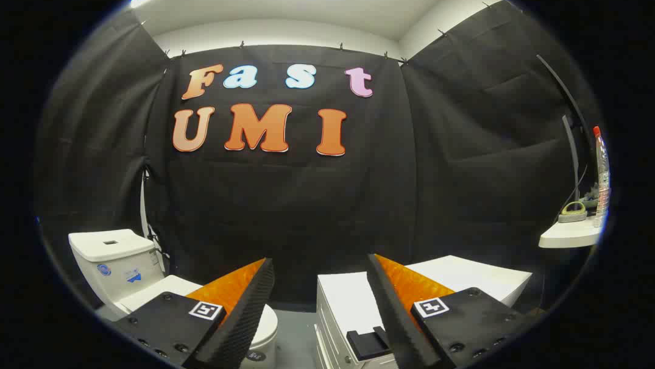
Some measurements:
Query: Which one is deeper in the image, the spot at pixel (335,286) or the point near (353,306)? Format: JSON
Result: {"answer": "spot at pixel (335,286)"}
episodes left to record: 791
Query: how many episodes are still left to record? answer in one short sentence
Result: there are 791 episodes left to record.
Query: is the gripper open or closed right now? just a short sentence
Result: the gripper is open.
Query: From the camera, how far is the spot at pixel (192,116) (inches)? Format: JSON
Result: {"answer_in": 42.1}
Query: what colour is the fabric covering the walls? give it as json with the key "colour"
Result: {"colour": "black"}
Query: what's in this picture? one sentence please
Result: a fisheye view from a gripper of a small space hung with black fabric, with colourful letters spelling "fast umi" on the back, a white toilet on the left and white furniture on the right.
